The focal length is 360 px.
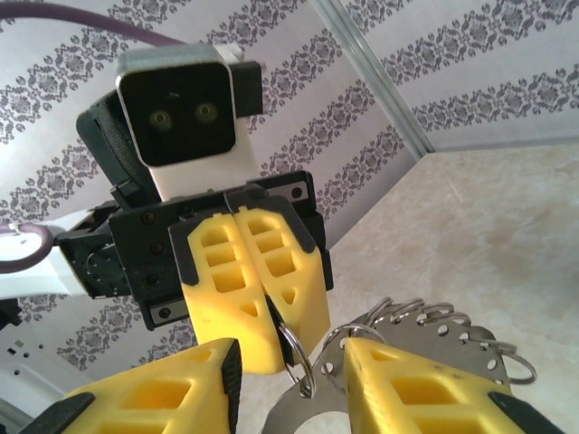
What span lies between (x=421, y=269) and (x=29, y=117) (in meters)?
0.73

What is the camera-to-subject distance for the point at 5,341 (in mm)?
381

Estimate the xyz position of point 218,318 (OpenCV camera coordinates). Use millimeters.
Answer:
(-23, 31, 113)

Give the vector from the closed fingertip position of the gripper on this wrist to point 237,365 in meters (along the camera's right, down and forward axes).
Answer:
(-0.014, 0.003, 0.000)

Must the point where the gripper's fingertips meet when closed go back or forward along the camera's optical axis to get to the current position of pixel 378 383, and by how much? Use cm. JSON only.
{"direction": "back", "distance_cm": 2.7}

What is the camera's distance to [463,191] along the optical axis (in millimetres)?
631

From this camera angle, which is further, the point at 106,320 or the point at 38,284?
the point at 106,320

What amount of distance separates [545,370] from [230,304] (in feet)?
1.15

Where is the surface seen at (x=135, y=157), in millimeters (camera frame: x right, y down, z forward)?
(-95, -39, 219)

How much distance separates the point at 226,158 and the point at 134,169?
0.290 feet

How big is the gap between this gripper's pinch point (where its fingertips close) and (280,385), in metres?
0.51

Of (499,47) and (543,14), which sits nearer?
(543,14)

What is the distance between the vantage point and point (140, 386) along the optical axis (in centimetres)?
7.0

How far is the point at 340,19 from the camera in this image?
77.3 cm

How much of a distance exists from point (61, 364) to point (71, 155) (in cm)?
41.2

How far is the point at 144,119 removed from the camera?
0.14m

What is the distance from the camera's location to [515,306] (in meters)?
0.39

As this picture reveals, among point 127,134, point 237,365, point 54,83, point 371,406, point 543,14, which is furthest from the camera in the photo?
point 54,83

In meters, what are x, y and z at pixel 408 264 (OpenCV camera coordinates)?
(0.194, 0.071, 0.580)

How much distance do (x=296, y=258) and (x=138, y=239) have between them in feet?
0.25

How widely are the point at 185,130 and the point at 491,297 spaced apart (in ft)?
1.37

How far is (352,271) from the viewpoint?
675 millimetres

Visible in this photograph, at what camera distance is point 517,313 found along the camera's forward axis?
0.39 m

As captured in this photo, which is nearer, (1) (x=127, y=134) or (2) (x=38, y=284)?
(1) (x=127, y=134)

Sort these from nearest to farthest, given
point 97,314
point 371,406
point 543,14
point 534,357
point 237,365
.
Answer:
point 371,406
point 237,365
point 534,357
point 543,14
point 97,314

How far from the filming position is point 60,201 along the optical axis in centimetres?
67.4

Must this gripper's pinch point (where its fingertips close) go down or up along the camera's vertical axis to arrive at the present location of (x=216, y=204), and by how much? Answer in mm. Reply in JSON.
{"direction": "up", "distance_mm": 43}
